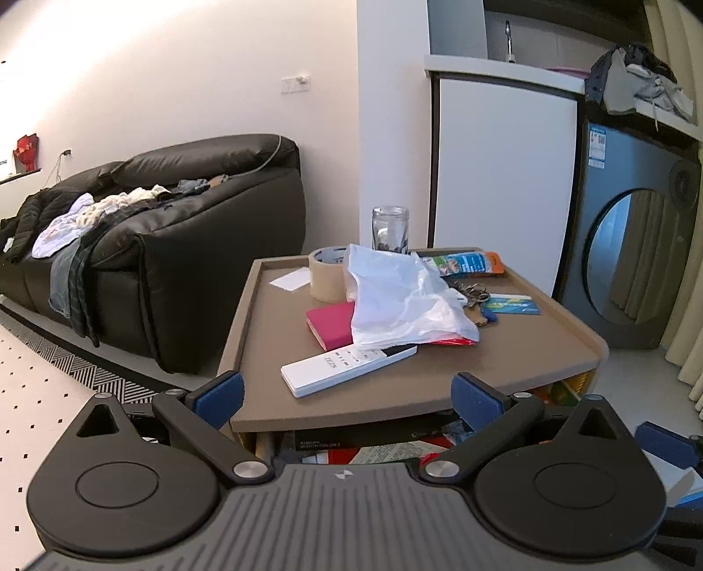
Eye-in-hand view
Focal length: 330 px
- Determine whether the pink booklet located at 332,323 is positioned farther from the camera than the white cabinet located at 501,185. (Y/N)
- N
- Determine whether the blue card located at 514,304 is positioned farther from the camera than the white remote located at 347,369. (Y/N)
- Y
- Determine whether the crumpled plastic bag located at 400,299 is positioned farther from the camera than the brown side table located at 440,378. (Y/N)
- Y
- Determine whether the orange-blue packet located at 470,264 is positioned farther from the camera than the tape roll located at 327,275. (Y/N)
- Y
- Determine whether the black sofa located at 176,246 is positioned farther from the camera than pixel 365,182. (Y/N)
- N
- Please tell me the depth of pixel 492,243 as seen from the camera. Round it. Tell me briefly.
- The z-distance from the camera to pixel 492,243 is 101 centimetres.
